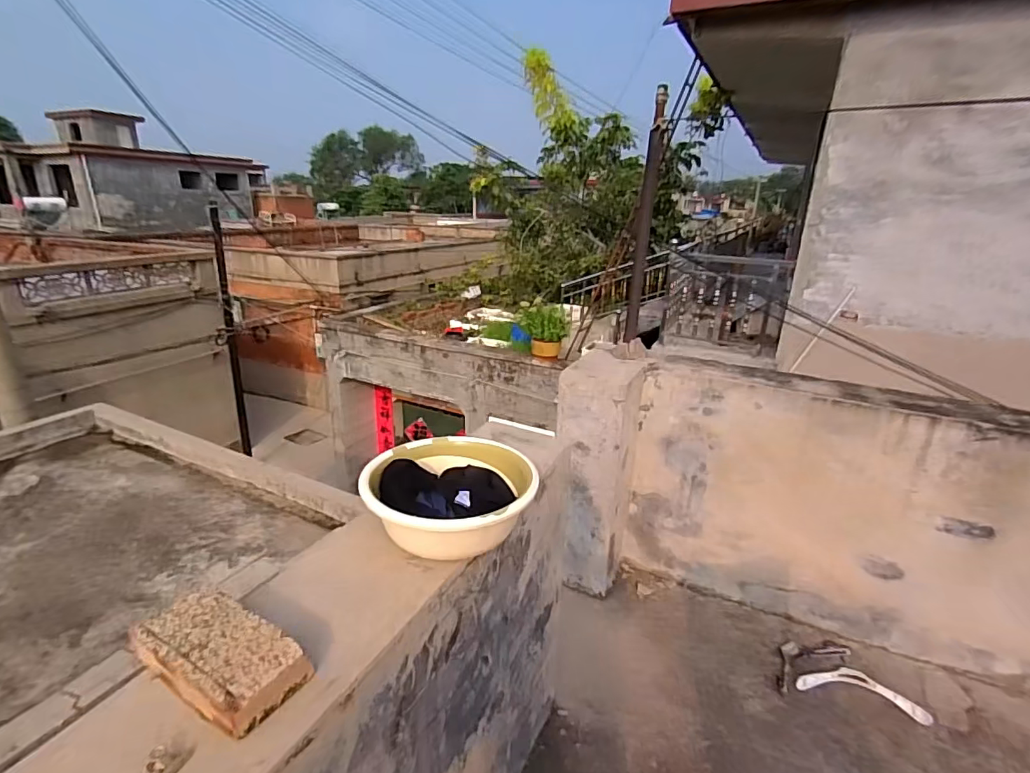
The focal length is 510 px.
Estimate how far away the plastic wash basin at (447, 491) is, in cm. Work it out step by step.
Edge pixels: (357, 486), (539, 486)
True span ≈ 34.4 cm
Span in pixels = 539 - 357 = 182 px
Distance from the camera = focal length · true span / span in pixels = 510 · 34.4 / 182 = 96.4 cm
